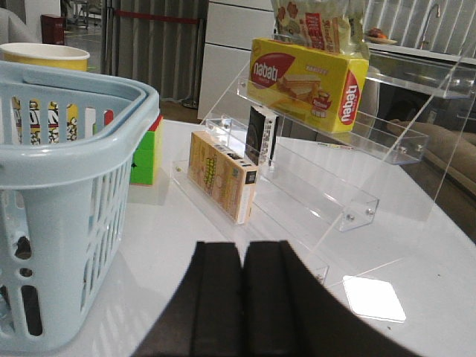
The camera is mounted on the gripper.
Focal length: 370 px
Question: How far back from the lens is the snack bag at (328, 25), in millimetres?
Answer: 489

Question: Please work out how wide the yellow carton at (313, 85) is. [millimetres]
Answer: 93

